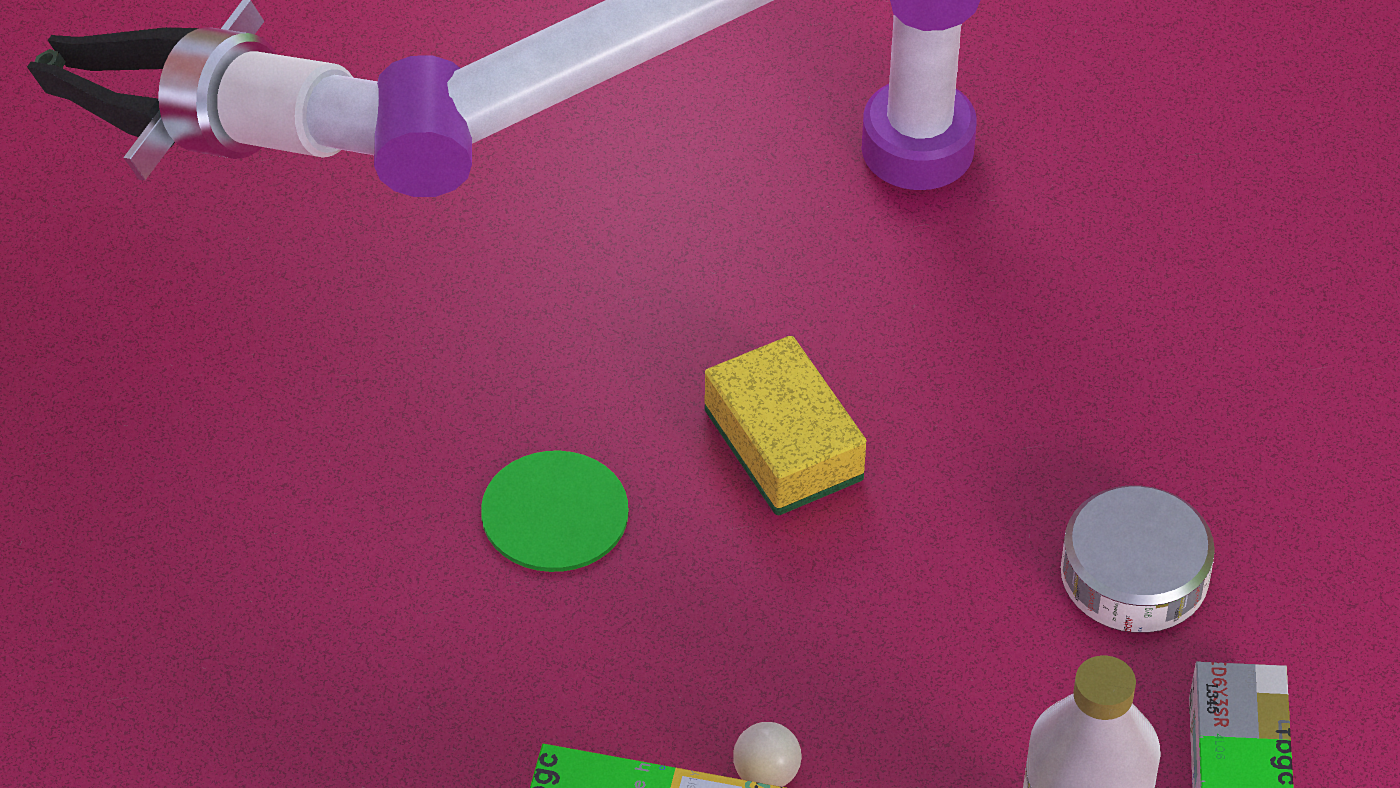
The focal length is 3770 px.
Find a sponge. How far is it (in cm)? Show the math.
Position in the image: (784, 425)
Opposite edges: (738, 356), (831, 493)
Span in the image = √((831 - 738)² + (493 - 356)²) = 166 px
Real span ≈ 9.9 cm
Depth = focal length · real span / span in the image = 3770 · 9.9 / 166 = 224.8 cm
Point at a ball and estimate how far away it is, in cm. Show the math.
Position in the image: (767, 754)
Opposite edges: (734, 746), (800, 758)
Span in the image = √((800 - 734)² + (758 - 746)²) = 67 px
Real span ≈ 3.6 cm
Depth = focal length · real span / span in the image = 3770 · 3.6 / 67 = 202.6 cm
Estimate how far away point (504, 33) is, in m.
2.432
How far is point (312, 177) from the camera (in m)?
2.352
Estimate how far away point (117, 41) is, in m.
2.243
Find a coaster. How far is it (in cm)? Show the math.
Position in the image: (554, 511)
Opposite edges: (481, 511), (627, 511)
Span in the image = 627 - 481 = 146 px
Real span ≈ 8.5 cm
Depth = focal length · real span / span in the image = 3770 · 8.5 / 146 = 219.5 cm
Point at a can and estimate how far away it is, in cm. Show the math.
Position in the image: (1137, 559)
Opposite edges: (1063, 548), (1211, 569)
Span in the image = √((1211 - 1063)² + (569 - 548)²) = 149 px
Real span ≈ 8.4 cm
Depth = focal length · real span / span in the image = 3770 · 8.4 / 149 = 212.5 cm
